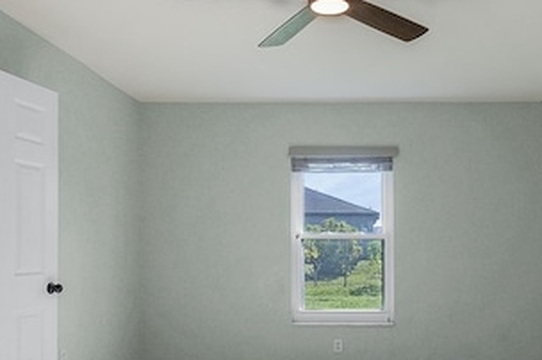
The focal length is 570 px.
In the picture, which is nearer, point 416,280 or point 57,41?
point 57,41

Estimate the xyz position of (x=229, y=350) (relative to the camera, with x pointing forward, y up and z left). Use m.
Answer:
(5.11, -1.56, 0.38)

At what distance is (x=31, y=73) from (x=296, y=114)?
2359 millimetres

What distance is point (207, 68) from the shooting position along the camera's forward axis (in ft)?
14.3

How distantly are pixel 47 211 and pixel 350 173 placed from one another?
279 cm

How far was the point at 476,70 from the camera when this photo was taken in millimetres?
4313

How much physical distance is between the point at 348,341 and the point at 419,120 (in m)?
2.11

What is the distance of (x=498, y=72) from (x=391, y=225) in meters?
1.61

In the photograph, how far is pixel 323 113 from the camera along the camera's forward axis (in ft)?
17.5

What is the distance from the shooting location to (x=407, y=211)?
5167 mm

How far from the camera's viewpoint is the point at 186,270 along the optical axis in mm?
5245

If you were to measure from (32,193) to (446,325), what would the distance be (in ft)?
11.8

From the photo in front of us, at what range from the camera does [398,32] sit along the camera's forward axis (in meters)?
2.98

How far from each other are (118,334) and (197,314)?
0.75 meters

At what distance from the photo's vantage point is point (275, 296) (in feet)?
16.9

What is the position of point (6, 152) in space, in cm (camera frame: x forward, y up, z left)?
(318, 13, 141)

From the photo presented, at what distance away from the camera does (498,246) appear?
5.04 meters

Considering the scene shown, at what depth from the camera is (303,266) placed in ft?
17.4

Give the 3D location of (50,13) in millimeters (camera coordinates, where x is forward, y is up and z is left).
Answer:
(3447, 923, 1239)

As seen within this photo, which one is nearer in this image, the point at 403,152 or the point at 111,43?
the point at 111,43

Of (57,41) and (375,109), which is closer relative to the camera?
(57,41)

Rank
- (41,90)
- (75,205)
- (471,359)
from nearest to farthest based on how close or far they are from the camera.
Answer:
(41,90)
(75,205)
(471,359)

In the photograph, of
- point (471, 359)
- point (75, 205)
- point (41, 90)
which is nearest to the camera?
point (41, 90)
